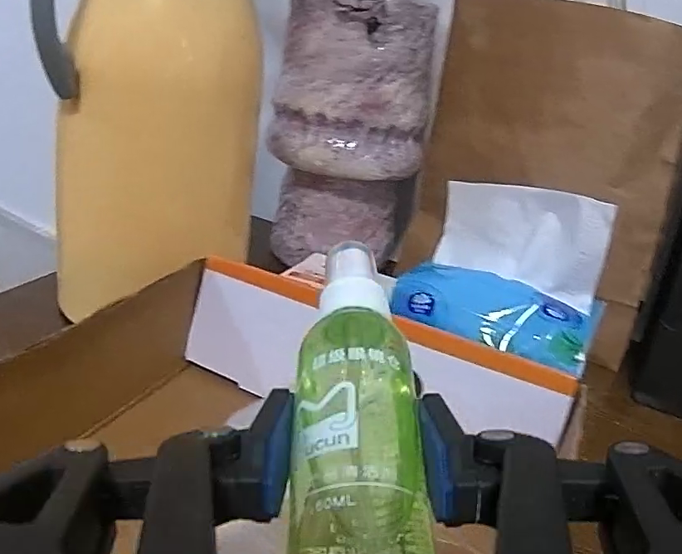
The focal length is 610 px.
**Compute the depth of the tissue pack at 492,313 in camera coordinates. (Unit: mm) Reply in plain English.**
Approximately 380 mm.

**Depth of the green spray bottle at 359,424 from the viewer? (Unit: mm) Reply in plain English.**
About 118 mm from the camera.

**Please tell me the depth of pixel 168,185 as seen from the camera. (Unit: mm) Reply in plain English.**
The camera is 360 mm from pixel 168,185.

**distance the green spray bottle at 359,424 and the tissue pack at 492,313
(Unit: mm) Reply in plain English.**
Roughly 277 mm.

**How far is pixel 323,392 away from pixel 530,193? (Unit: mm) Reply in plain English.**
Around 332 mm, point to point.

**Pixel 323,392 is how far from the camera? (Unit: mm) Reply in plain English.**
About 127 mm.

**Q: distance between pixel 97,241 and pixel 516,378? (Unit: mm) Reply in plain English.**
That's roughly 263 mm.

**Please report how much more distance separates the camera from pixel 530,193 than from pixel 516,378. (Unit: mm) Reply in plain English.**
By about 119 mm.

